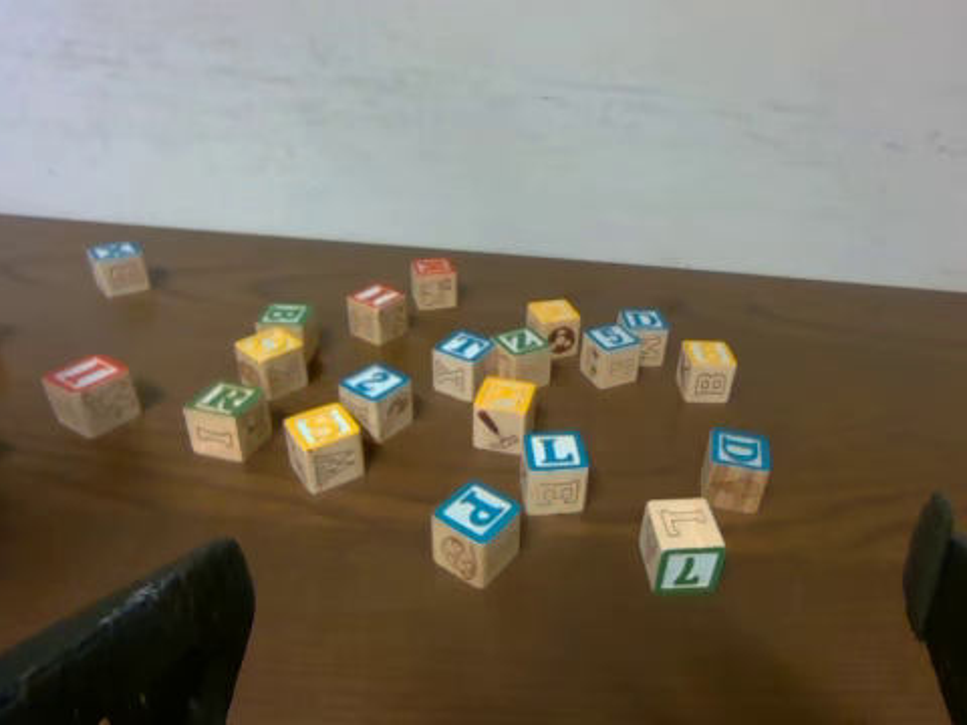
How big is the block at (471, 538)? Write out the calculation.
Actual size ≈ 4.0 cm
Opposite edges: (451, 571), (500, 494)
Apparent size = √((500 − 451)² + (571 − 494)²) = 91 px
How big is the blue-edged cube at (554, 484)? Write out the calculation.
Actual size ≈ 4.0 cm
Opposite edges: (554, 433), (554, 512)
Apparent size = 512 − 433 = 79 px
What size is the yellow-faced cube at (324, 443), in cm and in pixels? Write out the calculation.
Actual size ≈ 4.1 cm
Opposite edges: (313, 409), (337, 483)
Apparent size = √((337 − 313)² + (483 − 409)²) = 78 px
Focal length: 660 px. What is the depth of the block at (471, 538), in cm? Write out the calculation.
Distance from the camera = focal length × actual size / apparent size = 660 × 4.0 / 91 = 29.0 cm
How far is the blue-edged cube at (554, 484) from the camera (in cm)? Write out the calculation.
Distance from the camera = focal length × actual size / apparent size = 660 × 4.0 / 79 = 33.4 cm
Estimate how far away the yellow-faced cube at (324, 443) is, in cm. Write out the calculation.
Distance from the camera = focal length × actual size / apparent size = 660 × 4.1 / 78 = 34.7 cm
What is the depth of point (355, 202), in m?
0.598
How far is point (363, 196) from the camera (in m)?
0.594
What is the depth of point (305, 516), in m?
0.321
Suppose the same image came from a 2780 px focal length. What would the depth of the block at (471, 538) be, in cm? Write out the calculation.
Distance from the camera = focal length × actual size / apparent size = 2780 × 4.0 / 91 = 122.2 cm
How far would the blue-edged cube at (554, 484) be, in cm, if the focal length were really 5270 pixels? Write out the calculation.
Distance from the camera = focal length × actual size / apparent size = 5270 × 4.0 / 79 = 266.8 cm
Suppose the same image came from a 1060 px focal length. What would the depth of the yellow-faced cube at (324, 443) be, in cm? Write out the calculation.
Distance from the camera = focal length × actual size / apparent size = 1060 × 4.1 / 78 = 55.7 cm
